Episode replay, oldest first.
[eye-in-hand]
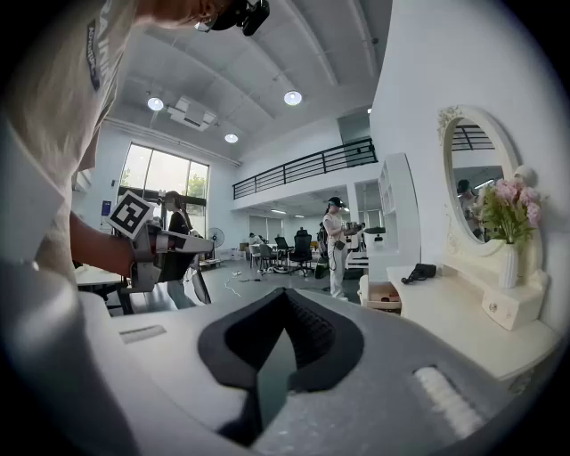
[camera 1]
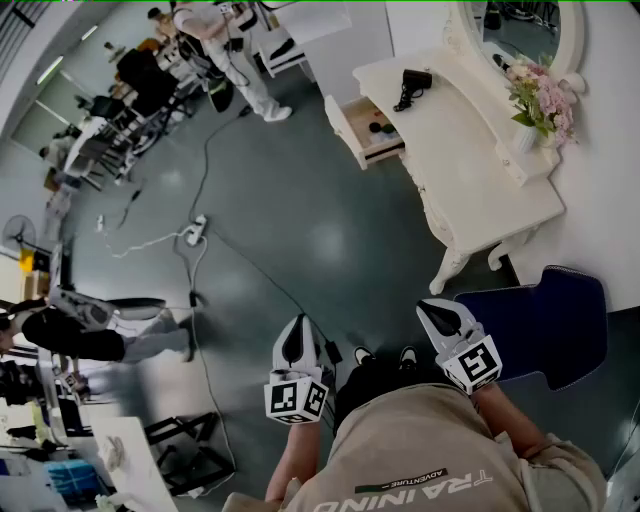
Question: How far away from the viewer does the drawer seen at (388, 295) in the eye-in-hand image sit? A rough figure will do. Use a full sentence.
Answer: The range from the camera to the drawer seen at (388, 295) in the eye-in-hand image is 2 ft.

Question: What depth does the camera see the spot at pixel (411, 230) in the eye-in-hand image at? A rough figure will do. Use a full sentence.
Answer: The spot at pixel (411, 230) in the eye-in-hand image appears at a camera distance of 4 ft.

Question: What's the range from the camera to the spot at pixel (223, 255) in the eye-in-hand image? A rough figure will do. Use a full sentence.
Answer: Along the camera's viewing axis, the spot at pixel (223, 255) in the eye-in-hand image is 18 ft out.

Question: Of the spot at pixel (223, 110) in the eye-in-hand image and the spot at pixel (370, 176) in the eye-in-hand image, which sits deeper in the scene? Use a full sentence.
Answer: Measured from the camera, the farther of the spot at pixel (223, 110) in the eye-in-hand image and the spot at pixel (370, 176) in the eye-in-hand image is the spot at pixel (223, 110) in the eye-in-hand image.

